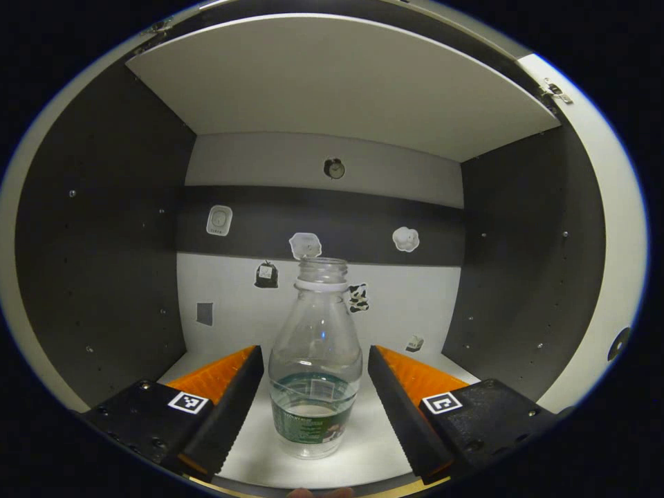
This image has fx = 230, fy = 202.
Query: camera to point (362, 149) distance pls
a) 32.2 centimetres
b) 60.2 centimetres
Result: a
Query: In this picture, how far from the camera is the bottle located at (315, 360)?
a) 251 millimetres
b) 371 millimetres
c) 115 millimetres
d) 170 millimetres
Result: c
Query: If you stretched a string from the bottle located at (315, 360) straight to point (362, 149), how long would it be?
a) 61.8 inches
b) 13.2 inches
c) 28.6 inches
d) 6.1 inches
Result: b
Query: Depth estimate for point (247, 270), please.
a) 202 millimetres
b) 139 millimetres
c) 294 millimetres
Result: c
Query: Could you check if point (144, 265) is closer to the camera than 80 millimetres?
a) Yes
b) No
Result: b
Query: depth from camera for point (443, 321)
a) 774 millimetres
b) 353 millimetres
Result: b
